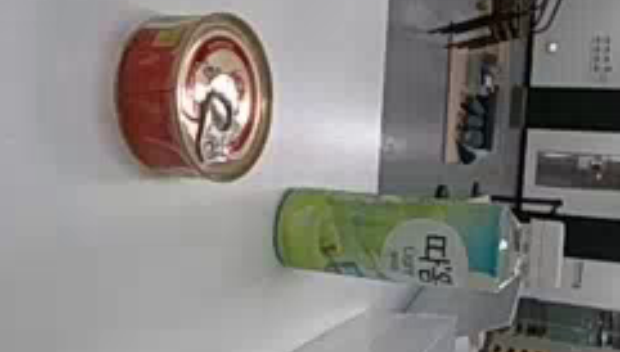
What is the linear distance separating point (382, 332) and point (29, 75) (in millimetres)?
332

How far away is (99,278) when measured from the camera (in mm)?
245

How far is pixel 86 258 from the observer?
0.238 metres

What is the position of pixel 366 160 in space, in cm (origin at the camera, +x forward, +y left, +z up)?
(51.5, -5.4, 1.4)

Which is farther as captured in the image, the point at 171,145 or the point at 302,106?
the point at 302,106

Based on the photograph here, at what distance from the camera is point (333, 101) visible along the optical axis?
44.0 centimetres

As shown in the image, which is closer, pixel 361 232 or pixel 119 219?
pixel 119 219

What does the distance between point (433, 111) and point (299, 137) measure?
378.9cm

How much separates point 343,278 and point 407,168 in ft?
10.444

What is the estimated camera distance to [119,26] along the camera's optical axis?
0.804ft

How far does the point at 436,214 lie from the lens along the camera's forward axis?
12.72 inches

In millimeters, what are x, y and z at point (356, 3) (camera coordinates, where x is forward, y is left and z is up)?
(469, -40, 145)

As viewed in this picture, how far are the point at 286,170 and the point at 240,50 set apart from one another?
12.6 centimetres

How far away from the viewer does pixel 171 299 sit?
11.23 inches

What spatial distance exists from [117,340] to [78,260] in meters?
0.044

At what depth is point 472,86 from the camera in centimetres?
474.4

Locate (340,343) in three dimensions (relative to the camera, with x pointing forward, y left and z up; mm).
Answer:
(425, -25, -128)

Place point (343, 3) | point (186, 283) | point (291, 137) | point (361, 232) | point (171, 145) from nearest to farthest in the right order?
point (171, 145) < point (186, 283) < point (361, 232) < point (291, 137) < point (343, 3)

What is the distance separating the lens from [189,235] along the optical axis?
294mm

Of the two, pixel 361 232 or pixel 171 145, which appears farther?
pixel 361 232

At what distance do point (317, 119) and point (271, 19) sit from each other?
0.300 ft

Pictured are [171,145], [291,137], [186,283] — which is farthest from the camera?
[291,137]

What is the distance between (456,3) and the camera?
4422mm
